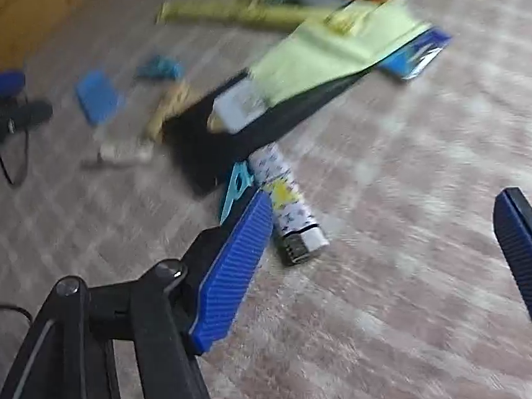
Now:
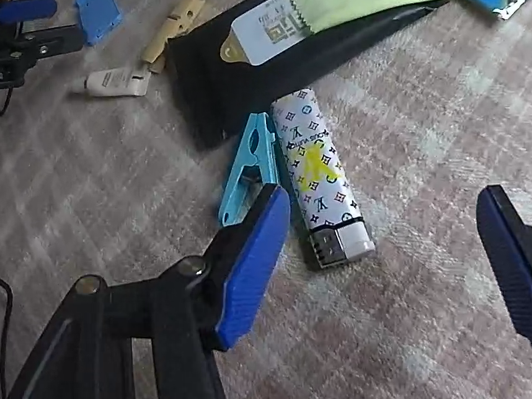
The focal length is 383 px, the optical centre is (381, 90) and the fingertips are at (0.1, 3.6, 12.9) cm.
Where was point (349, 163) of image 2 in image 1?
[306, 191]
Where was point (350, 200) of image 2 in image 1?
[308, 213]
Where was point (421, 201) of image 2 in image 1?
[359, 211]
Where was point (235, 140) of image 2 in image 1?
[224, 184]
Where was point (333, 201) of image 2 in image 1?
[296, 215]
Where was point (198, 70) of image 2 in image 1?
[190, 138]
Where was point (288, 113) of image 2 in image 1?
[260, 161]
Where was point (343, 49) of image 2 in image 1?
[296, 114]
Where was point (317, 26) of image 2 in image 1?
[276, 100]
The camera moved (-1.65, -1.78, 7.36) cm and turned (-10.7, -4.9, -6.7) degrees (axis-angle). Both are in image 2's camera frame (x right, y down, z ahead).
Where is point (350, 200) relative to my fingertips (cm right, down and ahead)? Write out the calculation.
Match in image 1: (308, 213)
Lens distortion: small
Without the rotation = (308, 213) rotated by (10.7, 4.9, 6.7) degrees = (335, 130)
Shift in y = 130 − 200 = -70 px
Pixels from centre = 130 − 90 = 40 px
Depth = (focal length × move down − pixels from centre × move ahead) ÷ shift = (383 × (-1.78) − 40 × 7.36) ÷ (-70) = (-681.74 − 294.4) ÷ (-70) = -976.14 ÷ (-70) = 13.9 cm
Right of the camera = (x − centre x) × depth ÷ focal length = (350 − 381) × 13.9 ÷ 383 = -1.1 cm
Down from the camera = (y − centre y) × depth ÷ focal length = (200 − 90) × 13.9 ÷ 383 = 4.0 cm
From the fingertips = (right, down, depth) − fingertips = (-1.1, 4.0, 13.9) − (0.1, 3.6, 12.9) = (-1.2, 0.4, 1.0) cm
Is that point where the fingertips would close? maybe
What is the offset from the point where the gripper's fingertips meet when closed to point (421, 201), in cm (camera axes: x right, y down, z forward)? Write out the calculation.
Match in image 1: (359, 211)
Lens distortion: small
Without the rotation = (359, 211) rotated by (10.7, 4.9, 6.7) degrees = (383, 134)
Shift in y = 134 − 201 = -67 px
Pixels from centre = 134 − 90 = 44 px
Depth = (focal length × move down − pixels from centre × move ahead) ÷ shift = (383 × (-1.78) − 44 × 7.36) ÷ (-67) = (-681.74 − 323.84) ÷ (-67) = -1005.58 ÷ (-67) = 15.0 cm
Right of the camera ≈ 1.7 cm
Down from the camera ≈ 4.5 cm
From the fingertips = (right, down, depth) − fingertips = (1.7, 4.5, 15.0) − (0.1, 3.6, 12.9) = (1.6, 0.9, 2.1) cm
Is that point where the fingertips would close? no
